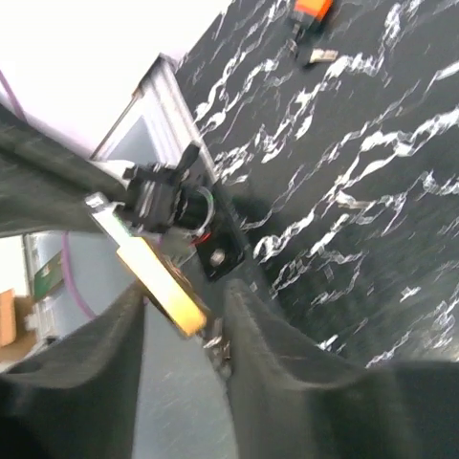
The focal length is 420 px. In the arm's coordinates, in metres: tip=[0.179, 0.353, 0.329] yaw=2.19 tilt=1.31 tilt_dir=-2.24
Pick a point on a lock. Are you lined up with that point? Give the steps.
Lock: pixel (163, 277)
Going straight down, the gripper lands at: (440, 328)
Gap right in the image ~ 0.018 m (measured in the arm's xy plane; from this camera angle, the point appears left of the landing spot)
Gap up in the image ~ -0.003 m
Image right, in the arm's axes = (cos(yaw), sin(yaw)) = (cos(2.19), sin(2.19)) = (-0.580, 0.814)
Image up, in the arm's axes = (-sin(yaw), cos(yaw)) = (-0.814, -0.580)
Move = gap right * image right + gap up * image up = 0.018 * (-0.580, 0.814) + (-0.003) * (-0.814, -0.580) = (-0.008, 0.016) m
Target = tip + move = (0.179, 0.353) + (-0.008, 0.016) = (0.171, 0.369) m
Length of the move = sqrt((-0.008)**2 + 0.016**2) = 0.018 m
Lined up (within 0.02 m)? 0.018 < 0.02, so yes
